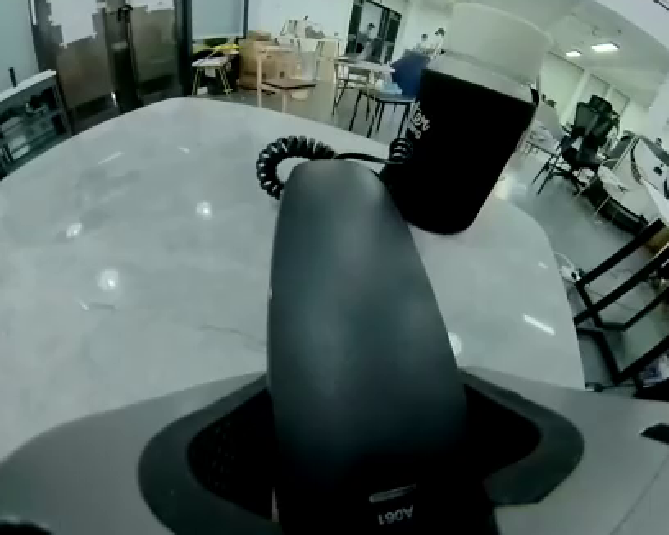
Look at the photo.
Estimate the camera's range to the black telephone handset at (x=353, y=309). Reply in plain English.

From the viewpoint of this photo, the black telephone handset at (x=353, y=309) is 9.0 cm away.

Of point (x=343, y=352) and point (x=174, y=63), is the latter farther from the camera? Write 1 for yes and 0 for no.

1

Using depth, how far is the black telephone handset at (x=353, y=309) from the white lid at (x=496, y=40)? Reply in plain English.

The black telephone handset at (x=353, y=309) and the white lid at (x=496, y=40) are 18.3 cm apart.

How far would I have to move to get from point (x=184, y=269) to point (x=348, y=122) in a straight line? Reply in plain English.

Point (x=348, y=122) lies at a distance from point (x=184, y=269) of about 255.3 cm.

